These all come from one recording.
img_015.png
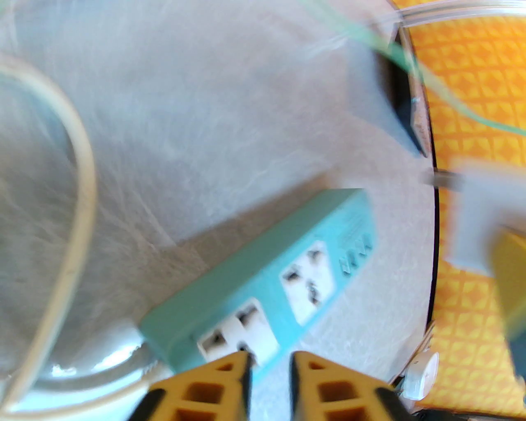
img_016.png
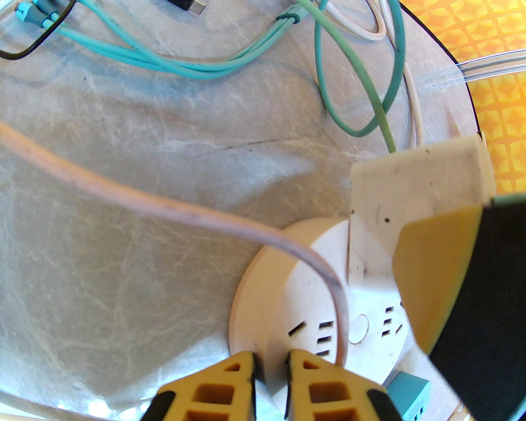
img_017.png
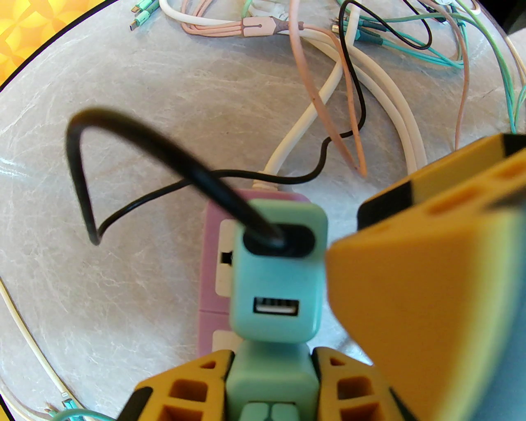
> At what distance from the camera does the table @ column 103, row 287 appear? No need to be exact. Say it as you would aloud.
Fifteen centimetres.
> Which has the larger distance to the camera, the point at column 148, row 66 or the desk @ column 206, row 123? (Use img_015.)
The desk @ column 206, row 123.
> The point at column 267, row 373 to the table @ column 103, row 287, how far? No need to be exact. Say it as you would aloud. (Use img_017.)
Thirteen centimetres.
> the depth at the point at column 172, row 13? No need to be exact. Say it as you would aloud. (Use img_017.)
Sixteen centimetres.
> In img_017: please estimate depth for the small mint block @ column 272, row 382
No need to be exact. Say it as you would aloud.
Six centimetres.
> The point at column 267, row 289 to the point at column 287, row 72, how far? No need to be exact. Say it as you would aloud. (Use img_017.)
Fifteen centimetres.
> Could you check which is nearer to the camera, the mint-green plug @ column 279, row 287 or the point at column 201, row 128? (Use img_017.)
The mint-green plug @ column 279, row 287.
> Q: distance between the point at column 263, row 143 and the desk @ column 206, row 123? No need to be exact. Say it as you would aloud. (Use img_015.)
Four centimetres.
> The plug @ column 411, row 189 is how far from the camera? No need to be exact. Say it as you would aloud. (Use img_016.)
Eight centimetres.
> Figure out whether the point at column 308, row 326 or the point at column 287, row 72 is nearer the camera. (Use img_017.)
The point at column 308, row 326.
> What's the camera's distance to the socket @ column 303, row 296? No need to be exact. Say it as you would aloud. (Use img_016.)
Nine centimetres.
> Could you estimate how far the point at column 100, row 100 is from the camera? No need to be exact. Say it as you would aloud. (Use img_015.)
Nine centimetres.
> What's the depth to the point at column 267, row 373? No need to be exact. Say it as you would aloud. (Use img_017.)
Six centimetres.
